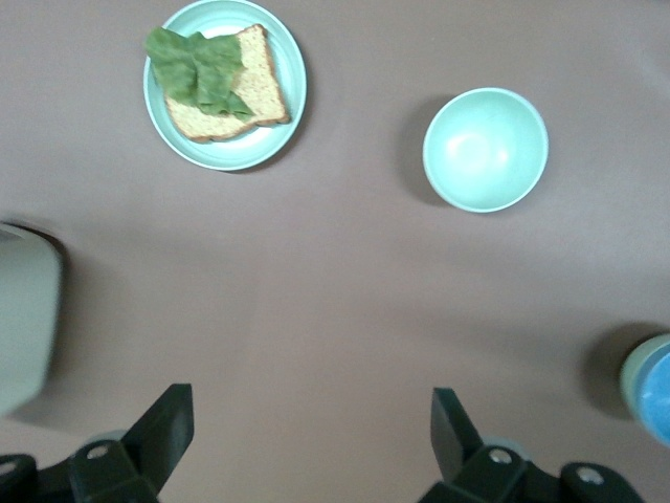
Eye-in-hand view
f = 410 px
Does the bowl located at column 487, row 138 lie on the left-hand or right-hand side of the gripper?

Right.

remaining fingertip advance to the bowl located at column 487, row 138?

Approx. 343 mm.

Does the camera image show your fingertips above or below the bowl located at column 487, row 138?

Below.

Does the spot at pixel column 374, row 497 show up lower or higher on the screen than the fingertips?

Lower.

